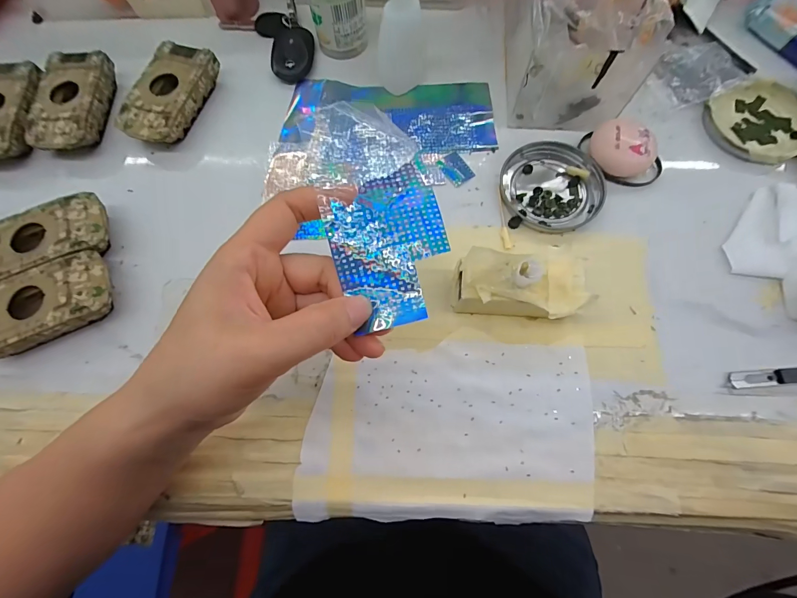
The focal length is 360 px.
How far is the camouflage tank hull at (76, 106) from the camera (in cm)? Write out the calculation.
Opposite edges: (70, 53), (70, 150)
True size ~ 8.5 cm
Size in the image = 150 - 53 = 97 px
Distance from the camera = focal length * true size / size in the image = 360 * 8.5 / 97 = 31.5 cm
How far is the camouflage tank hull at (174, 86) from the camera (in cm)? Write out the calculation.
Opposite edges: (197, 48), (141, 140)
True size ~ 9.4 cm
Size in the image = sqrt((197 - 141)**2 + (140 - 48)**2) = 108 px
Distance from the camera = focal length * true size / size in the image = 360 * 9.4 / 108 = 31.3 cm
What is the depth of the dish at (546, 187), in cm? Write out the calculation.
Opposite edges: (499, 186), (605, 186)
True size ~ 8.4 cm
Size in the image = 605 - 499 = 106 px
Distance from the camera = focal length * true size / size in the image = 360 * 8.4 / 106 = 28.5 cm
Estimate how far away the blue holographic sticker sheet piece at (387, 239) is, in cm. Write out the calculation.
Opposite edges: (369, 180), (413, 322)
True size ~ 7.5 cm
Size in the image = sqrt((413 - 369)**2 + (322 - 180)**2) = 149 px
Distance from the camera = focal length * true size / size in the image = 360 * 7.5 / 149 = 18.1 cm
